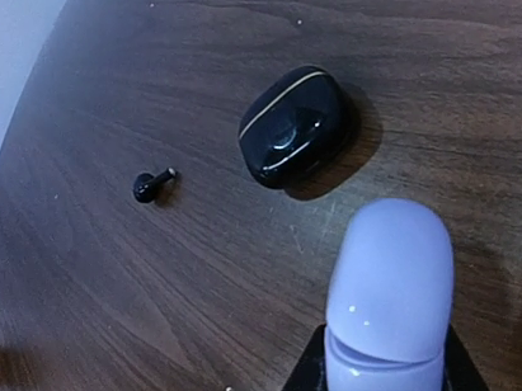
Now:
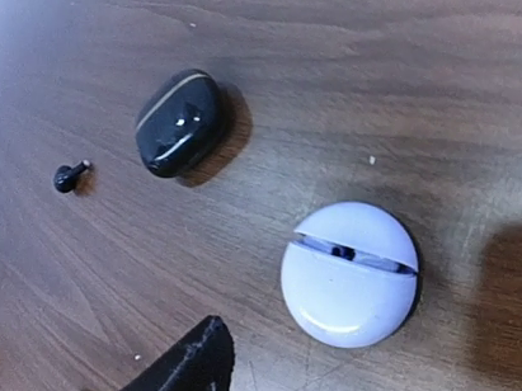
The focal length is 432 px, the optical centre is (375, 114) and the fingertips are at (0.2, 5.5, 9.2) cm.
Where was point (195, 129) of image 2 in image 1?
[316, 134]
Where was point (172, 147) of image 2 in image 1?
[287, 154]
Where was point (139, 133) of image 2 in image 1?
[244, 139]
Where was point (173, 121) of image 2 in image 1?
[289, 124]
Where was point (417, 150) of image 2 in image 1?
out of view
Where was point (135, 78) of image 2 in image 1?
[231, 79]
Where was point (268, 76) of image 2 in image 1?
[399, 76]
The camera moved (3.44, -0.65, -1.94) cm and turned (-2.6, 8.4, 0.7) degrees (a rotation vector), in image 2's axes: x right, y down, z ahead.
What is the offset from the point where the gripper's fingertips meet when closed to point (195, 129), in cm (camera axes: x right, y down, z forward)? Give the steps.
Same point in image 1: (316, 134)
Lens distortion: too large to triangulate
Depth ≈ 18.3 cm
Right of the camera ≈ -8.1 cm
Down from the camera ≈ 0.7 cm
Offset = (right, down, depth) - fingertips = (-8.1, 0.7, 18.3) - (0.2, 5.5, 9.2) = (-8.3, -4.8, 9.1) cm
Between the fingers? no
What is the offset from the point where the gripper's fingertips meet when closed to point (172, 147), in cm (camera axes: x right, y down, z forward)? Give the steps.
Same point in image 1: (287, 154)
Lens distortion: too large to triangulate
Depth ≈ 18.3 cm
Right of the camera ≈ -9.4 cm
Down from the camera ≈ 1.6 cm
Offset = (right, down, depth) - fingertips = (-9.4, 1.6, 18.3) - (0.2, 5.5, 9.2) = (-9.6, -3.9, 9.1) cm
Between the fingers? no
